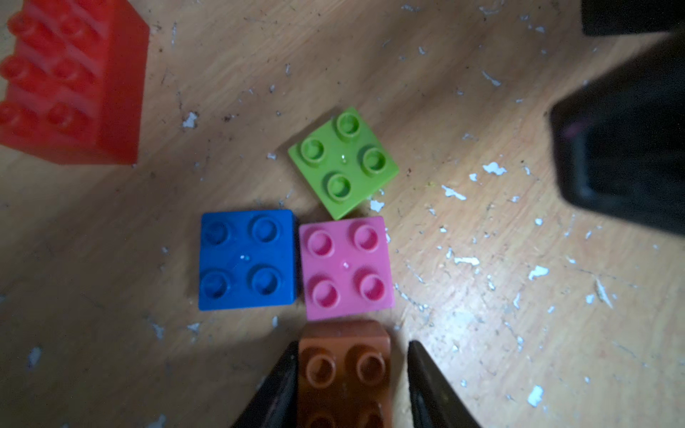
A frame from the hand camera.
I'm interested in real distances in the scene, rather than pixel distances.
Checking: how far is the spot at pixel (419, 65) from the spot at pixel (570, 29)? I get 3.5 inches.
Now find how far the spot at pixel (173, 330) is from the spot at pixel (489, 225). It's about 5.5 inches.
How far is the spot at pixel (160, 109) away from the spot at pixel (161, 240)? Somewhere around 2.1 inches.
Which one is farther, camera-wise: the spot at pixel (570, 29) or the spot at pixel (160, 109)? The spot at pixel (570, 29) is the more distant one.
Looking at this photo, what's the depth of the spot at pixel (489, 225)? About 4.4 inches.
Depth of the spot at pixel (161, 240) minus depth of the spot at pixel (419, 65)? -0.9 inches, approximately.
